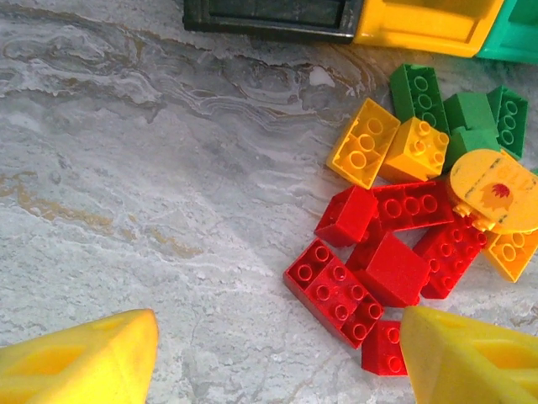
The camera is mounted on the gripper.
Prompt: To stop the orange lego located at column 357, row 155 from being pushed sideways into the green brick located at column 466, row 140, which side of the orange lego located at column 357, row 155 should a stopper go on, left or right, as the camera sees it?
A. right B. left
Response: A

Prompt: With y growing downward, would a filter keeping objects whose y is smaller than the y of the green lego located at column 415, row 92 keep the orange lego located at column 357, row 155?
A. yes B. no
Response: B

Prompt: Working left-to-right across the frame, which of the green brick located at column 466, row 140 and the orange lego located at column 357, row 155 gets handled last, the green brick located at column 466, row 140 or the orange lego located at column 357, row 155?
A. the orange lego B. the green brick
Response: B

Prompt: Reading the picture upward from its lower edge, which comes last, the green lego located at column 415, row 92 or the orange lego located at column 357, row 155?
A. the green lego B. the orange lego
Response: A

